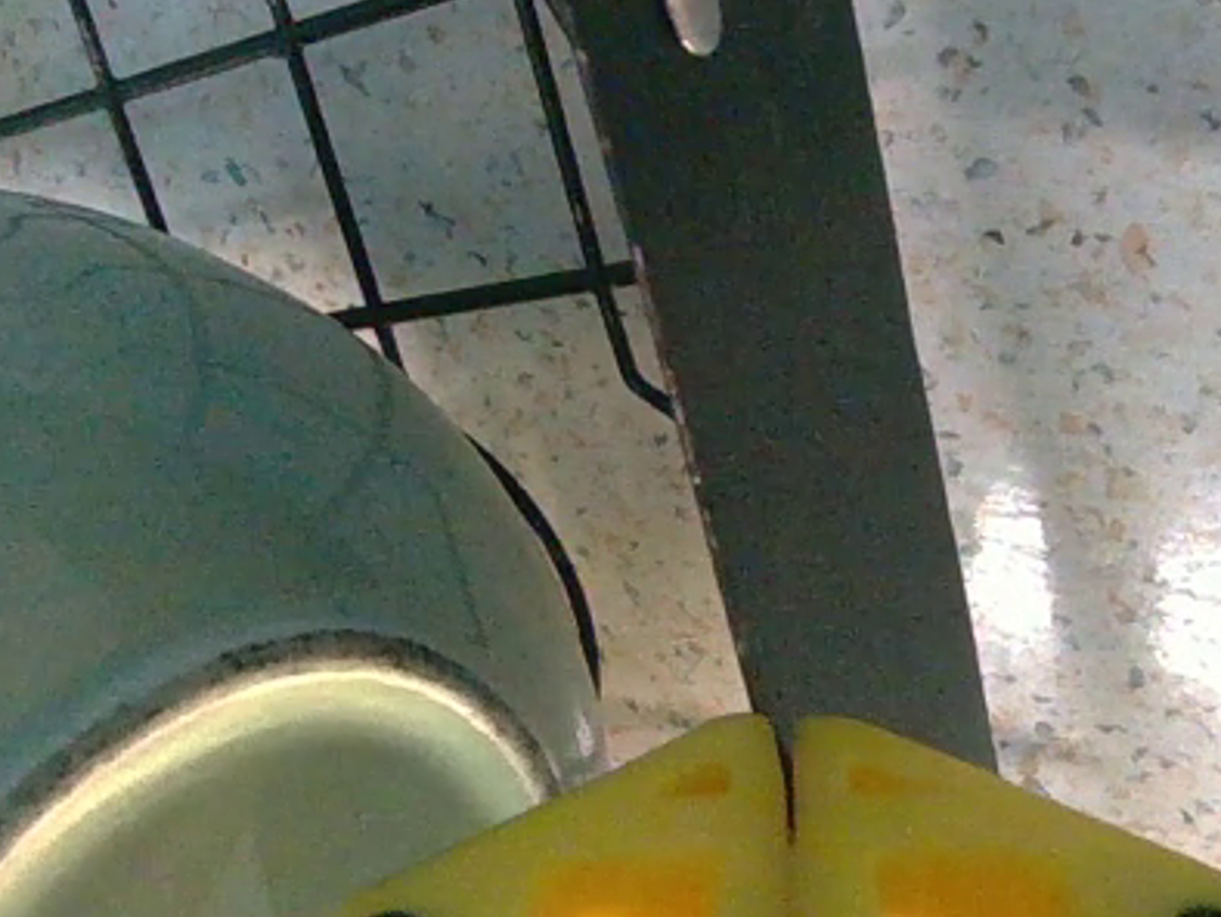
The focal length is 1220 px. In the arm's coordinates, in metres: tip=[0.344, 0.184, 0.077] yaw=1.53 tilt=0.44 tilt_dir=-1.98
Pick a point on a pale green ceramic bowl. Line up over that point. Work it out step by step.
Pale green ceramic bowl: at (178, 633)
Going straight down, the gripper lands at: (1012, 452)
Error right in the image ~ -0.033 m
Error up in the image ~ 0.019 m (measured parallel to the ground, though from here the point appears below the landing spot)
Image right, in the arm's axes = (cos(yaw), sin(yaw)) = (cos(1.53), sin(1.53)) = (0.041, 0.999)
Image up, in the arm's axes = (-sin(yaw), cos(yaw)) = (-0.999, 0.041)
Move = error right * image right + error up * image up = -0.033 * (0.041, 0.999) + 0.019 * (-0.999, 0.041) = (-0.020, -0.032) m
Target = tip + move = (0.344, 0.184) + (-0.020, -0.032) = (0.324, 0.152) m
Distance to move = sqrt((-0.020)**2 + (-0.032)**2) = 0.038 m
Already lined up (within 0.02 m)? 0.038 >= 0.02, so no
